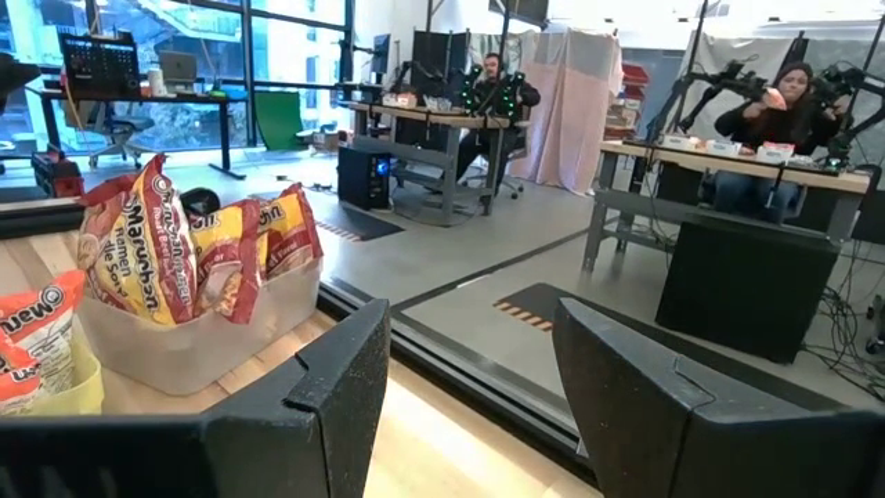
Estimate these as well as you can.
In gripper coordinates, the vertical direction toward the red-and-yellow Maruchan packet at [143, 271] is down.
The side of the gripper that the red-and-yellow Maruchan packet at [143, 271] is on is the left.
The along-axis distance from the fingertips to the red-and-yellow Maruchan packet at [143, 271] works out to 7.8 inches.
